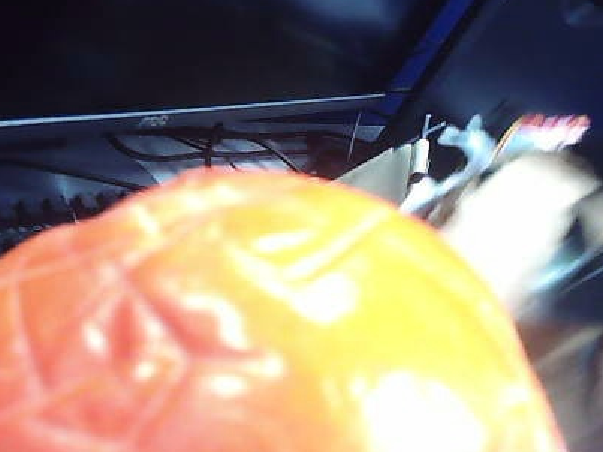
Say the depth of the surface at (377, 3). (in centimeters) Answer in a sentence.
The distance from the camera to the surface at (377, 3) is 58.5 centimeters.
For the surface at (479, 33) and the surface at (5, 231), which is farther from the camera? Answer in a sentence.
Ranking the surface at (479, 33) and the surface at (5, 231) by depth, the farther comes out as the surface at (479, 33).
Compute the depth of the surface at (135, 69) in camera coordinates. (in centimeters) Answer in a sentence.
The scene depth at the surface at (135, 69) is 44.9 centimeters.
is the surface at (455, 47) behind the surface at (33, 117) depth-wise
Yes
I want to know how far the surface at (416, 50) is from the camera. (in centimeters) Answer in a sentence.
The scene depth at the surface at (416, 50) is 69.4 centimeters.
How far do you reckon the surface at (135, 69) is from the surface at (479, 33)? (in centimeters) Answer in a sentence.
distance from the surface at (135, 69) to the surface at (479, 33) is roughly 36.0 centimeters
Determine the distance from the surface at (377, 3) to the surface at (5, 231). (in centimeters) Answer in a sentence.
The Euclidean distance from the surface at (377, 3) to the surface at (5, 231) measures 34.9 centimeters.
